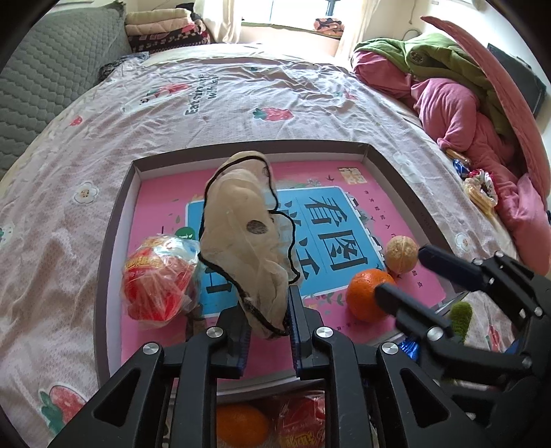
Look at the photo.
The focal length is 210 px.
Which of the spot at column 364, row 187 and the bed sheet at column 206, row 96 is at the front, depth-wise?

The spot at column 364, row 187

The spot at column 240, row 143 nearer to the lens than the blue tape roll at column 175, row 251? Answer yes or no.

I can't answer that: there isn't a blue tape roll in the photo.

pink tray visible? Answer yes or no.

Yes

